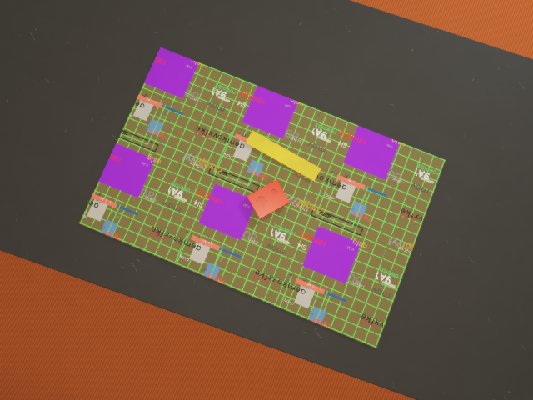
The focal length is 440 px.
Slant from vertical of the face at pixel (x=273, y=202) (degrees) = 90 deg
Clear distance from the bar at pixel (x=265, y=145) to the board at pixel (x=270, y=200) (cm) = 3.3 centimeters
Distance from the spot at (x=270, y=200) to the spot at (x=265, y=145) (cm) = 10.5 centimeters
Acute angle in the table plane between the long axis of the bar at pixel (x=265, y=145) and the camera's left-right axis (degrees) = 30 deg
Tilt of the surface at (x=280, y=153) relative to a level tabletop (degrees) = 0 deg
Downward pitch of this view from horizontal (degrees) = 83 deg
